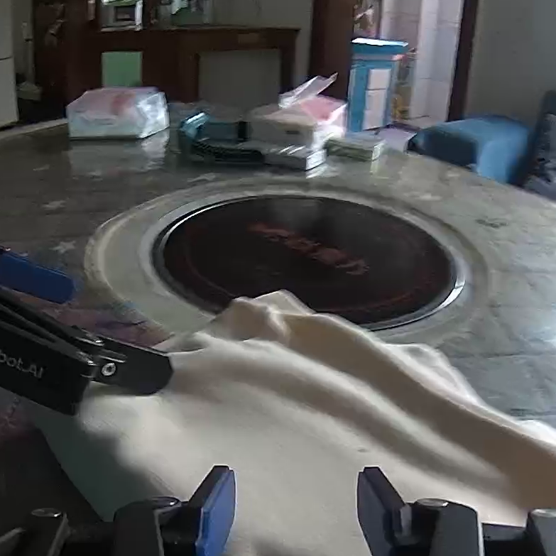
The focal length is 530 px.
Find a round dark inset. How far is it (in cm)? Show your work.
Position in the image: (356, 261)
Endpoints: (156, 241), (458, 274)
Size in the image = √((458 - 156)² + (274 - 241)²) = 304 px
Real size ≈ 24.1 cm
Distance from the camera = focal length × real size / size in the image = 530 × 24.1 / 304 = 42.0 cm
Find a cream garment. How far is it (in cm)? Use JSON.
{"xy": [288, 396], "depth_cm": 23.5}
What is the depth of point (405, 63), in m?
3.87
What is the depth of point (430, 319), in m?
0.34
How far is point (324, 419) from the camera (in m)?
0.23
